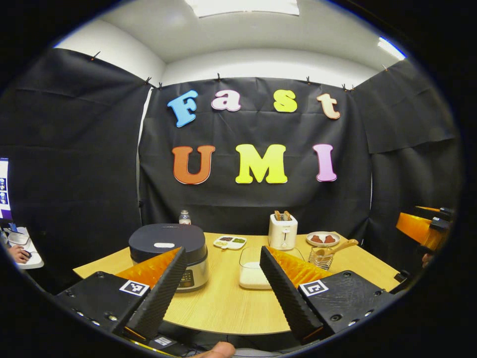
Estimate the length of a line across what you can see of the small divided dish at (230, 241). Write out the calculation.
True span: about 15.5 cm
Opposite edges: (213, 241), (245, 243)
Apparent span = sqrt((245 - 213)^2 + (243 - 241)^2) = 32 px
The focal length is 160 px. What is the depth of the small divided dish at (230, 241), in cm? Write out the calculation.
Depth = focal length * true span / apparent span = 160 * 15.5 / 32 = 77.5 cm
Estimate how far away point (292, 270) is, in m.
0.09
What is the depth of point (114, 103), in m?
0.79
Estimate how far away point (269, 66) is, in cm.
112.0
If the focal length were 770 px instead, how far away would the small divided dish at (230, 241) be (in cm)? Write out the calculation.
Depth = focal length * true span / apparent span = 770 * 15.5 / 32 = 373.0 cm
